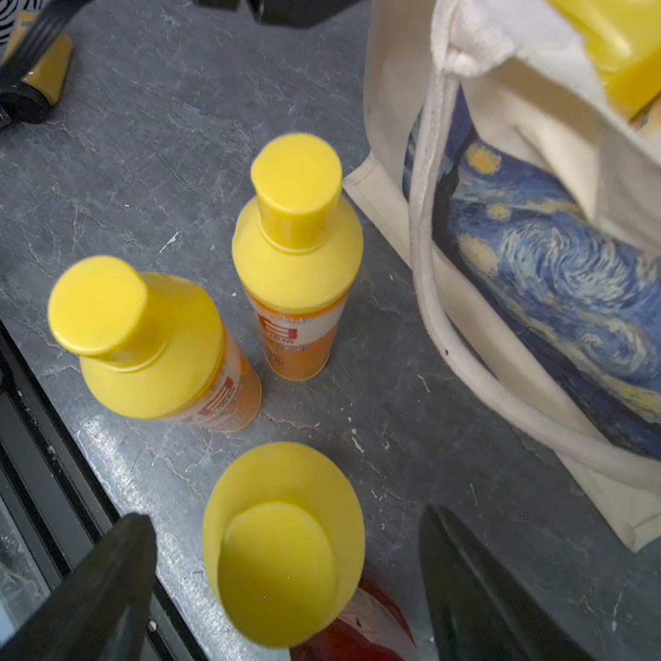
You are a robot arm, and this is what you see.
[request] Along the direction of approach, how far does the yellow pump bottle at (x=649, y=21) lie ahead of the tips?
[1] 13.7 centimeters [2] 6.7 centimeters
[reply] [1] 13.7 centimeters
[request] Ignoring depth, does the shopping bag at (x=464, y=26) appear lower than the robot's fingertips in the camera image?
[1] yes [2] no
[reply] [2] no
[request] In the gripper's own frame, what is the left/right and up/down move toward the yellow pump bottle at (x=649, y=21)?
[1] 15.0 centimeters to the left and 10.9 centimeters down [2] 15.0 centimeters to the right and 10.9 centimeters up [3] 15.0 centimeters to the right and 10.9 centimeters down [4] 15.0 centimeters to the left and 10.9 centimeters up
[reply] [2] 15.0 centimeters to the right and 10.9 centimeters up
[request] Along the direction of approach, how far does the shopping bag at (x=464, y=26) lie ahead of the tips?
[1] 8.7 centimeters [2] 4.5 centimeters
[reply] [1] 8.7 centimeters
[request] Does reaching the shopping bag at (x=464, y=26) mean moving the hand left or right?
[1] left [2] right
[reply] [2] right
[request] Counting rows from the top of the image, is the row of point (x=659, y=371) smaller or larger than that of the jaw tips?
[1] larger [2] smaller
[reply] [2] smaller
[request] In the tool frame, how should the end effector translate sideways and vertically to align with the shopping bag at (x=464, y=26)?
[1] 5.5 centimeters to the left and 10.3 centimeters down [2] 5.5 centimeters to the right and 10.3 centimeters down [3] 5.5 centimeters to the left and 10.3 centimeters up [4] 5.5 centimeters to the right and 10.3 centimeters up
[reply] [4] 5.5 centimeters to the right and 10.3 centimeters up
